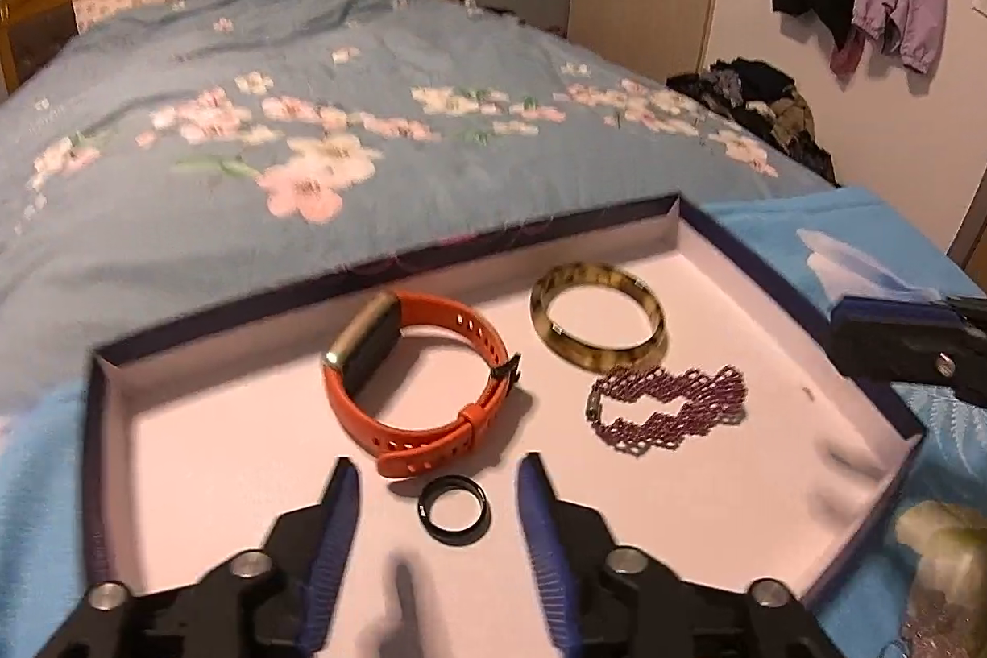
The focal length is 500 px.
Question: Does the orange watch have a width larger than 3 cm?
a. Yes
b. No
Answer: a.

